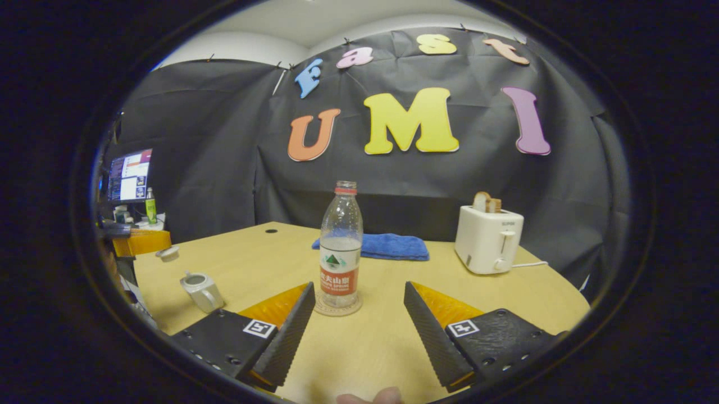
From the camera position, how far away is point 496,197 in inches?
18.88

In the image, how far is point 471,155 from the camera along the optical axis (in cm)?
50.1

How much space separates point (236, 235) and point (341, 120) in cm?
75.9

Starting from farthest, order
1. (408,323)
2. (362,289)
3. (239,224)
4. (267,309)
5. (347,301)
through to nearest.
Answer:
(239,224)
(362,289)
(347,301)
(408,323)
(267,309)

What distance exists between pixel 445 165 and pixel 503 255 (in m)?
0.39

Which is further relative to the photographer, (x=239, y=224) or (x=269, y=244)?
(x=239, y=224)

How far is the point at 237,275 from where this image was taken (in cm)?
32.8

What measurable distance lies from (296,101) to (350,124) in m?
0.53

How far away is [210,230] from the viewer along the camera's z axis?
834mm

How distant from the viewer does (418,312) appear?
0.10 metres

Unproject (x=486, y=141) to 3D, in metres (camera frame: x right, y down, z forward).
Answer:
(0.429, -0.251, 0.462)

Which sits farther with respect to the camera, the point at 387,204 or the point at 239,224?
the point at 239,224

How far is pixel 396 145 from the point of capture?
25.18 inches

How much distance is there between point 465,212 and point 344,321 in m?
0.45

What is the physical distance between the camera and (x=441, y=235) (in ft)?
2.02

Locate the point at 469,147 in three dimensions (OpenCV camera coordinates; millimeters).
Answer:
(372, -230, 502)

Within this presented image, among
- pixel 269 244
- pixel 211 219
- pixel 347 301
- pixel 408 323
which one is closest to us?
pixel 408 323

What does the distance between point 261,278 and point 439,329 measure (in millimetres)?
405

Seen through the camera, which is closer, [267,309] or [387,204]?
[267,309]

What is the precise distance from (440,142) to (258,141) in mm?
1173

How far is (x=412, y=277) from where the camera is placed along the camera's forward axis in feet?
1.27

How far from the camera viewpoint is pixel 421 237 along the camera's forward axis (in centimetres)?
65.1

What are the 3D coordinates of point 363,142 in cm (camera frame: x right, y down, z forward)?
(1.2, -30.2, 69.9)
